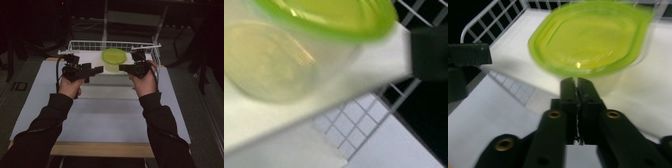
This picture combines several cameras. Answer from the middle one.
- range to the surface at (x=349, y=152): 0.47 metres
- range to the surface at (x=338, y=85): 0.24 metres
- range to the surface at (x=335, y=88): 0.24 metres
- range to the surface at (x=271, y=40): 0.17 metres
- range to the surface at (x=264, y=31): 0.17 metres
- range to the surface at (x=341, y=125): 0.51 metres
